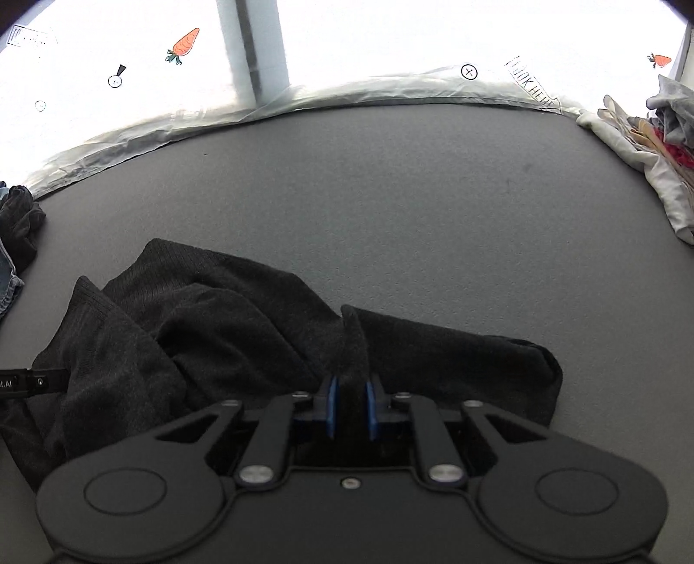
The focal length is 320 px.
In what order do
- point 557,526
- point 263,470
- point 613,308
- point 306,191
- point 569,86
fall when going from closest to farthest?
point 557,526 < point 263,470 < point 613,308 < point 306,191 < point 569,86

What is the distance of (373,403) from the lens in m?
0.102

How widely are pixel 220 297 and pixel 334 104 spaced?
0.375 metres

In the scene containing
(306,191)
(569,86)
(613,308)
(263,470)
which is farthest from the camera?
(569,86)

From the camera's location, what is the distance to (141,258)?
222mm

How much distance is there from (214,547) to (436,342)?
0.140 m

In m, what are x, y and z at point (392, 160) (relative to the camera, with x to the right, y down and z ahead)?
(0.041, -0.151, 0.323)

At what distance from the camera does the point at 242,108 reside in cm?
40.5

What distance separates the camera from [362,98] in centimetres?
40.6

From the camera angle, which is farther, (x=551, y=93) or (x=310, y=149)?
(x=551, y=93)

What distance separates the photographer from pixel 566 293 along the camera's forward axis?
0.719 ft

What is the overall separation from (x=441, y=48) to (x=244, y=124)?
31.9 centimetres

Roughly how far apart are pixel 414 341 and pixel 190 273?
5.98 inches

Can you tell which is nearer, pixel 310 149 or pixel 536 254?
pixel 536 254

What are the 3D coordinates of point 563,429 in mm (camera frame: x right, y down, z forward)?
(132, 81, 163)

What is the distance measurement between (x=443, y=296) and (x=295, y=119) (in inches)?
13.46

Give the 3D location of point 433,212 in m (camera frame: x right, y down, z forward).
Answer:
(0.070, -0.079, 0.273)

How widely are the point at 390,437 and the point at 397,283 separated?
15.3 cm

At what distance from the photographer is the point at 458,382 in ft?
0.512

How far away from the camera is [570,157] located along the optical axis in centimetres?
33.6

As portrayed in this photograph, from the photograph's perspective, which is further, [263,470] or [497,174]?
[497,174]

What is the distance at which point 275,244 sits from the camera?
0.855 feet

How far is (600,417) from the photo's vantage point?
0.163m
